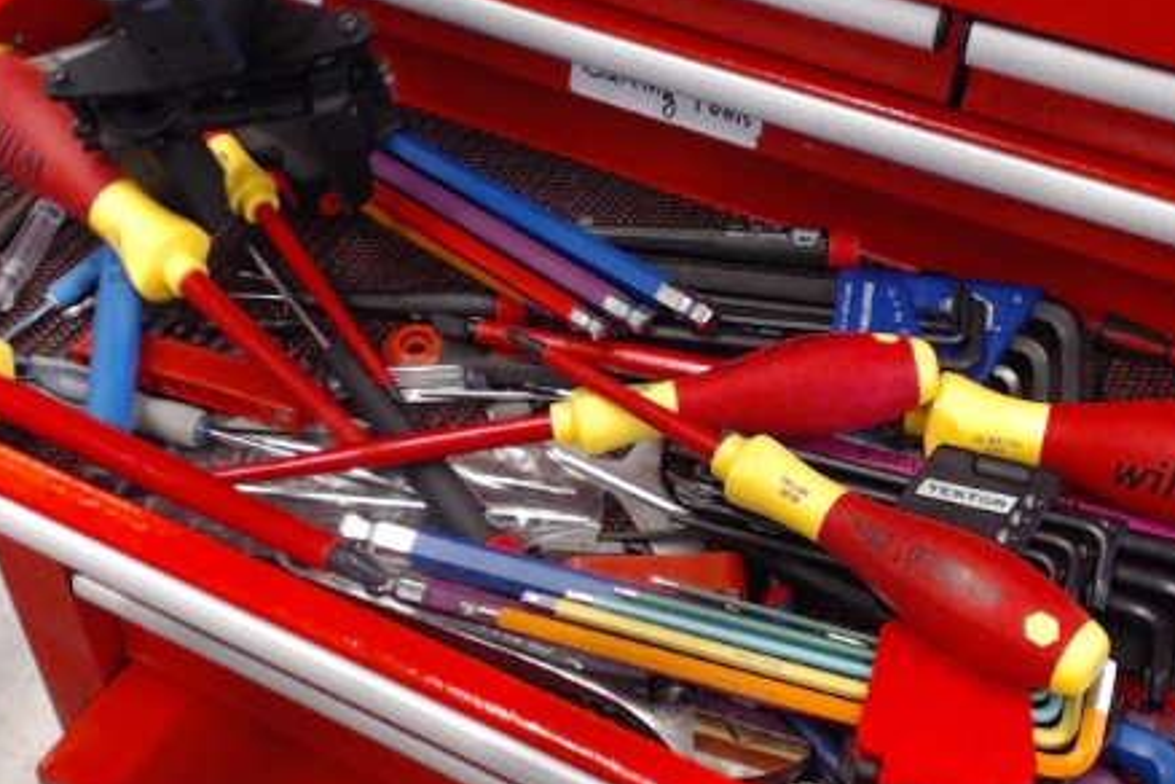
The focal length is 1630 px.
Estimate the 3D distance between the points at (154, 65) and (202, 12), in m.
0.028
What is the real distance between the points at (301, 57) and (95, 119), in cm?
7.7
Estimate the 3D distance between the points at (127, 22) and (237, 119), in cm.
5.3
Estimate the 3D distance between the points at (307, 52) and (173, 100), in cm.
5.5
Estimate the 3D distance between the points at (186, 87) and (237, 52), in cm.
2.0
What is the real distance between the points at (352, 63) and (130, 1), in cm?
7.2
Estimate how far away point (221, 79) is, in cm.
48.4
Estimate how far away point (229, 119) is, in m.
0.508
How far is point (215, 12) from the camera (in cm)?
46.6
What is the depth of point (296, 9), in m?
0.493
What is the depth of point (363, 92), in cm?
50.0
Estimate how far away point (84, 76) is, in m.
0.496
